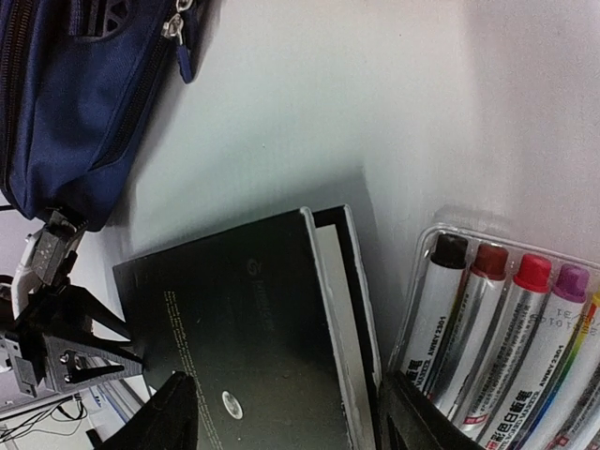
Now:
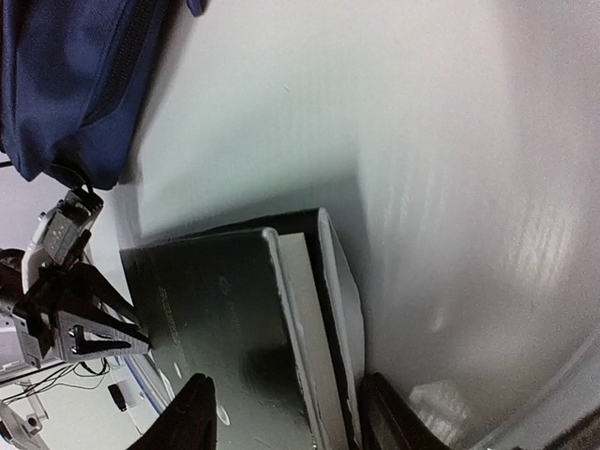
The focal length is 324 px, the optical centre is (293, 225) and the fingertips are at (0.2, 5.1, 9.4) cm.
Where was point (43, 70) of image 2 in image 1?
[59, 122]
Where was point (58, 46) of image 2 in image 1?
[73, 102]
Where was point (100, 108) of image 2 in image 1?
[108, 156]
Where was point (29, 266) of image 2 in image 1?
[19, 290]
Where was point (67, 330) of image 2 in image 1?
[58, 357]
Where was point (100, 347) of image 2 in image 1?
[93, 374]
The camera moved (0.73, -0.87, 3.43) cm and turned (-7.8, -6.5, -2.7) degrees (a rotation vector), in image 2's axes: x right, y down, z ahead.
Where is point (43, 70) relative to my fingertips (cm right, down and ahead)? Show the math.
Match in image 1: (59, 122)
Lens distortion: too large to triangulate
Depth by eye ≈ 10.3 cm
Right of the camera ≈ -11.2 cm
Down from the camera ≈ -6.9 cm
Offset = (right, down, depth) - fingertips = (-11.2, -6.9, 10.3) - (0.2, 5.1, 9.4) = (-11.4, -12.0, 0.9) cm
Between the fingers? no
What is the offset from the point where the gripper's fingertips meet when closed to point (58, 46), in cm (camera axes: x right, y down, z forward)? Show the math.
Match in image 1: (73, 102)
Lens distortion: too large to triangulate
Depth by eye ≈ 9.9 cm
Right of the camera ≈ -10.1 cm
Down from the camera ≈ -7.7 cm
Offset = (right, down, depth) - fingertips = (-10.1, -7.7, 9.9) - (0.2, 5.1, 9.4) = (-10.3, -12.8, 0.5) cm
Between the fingers? no
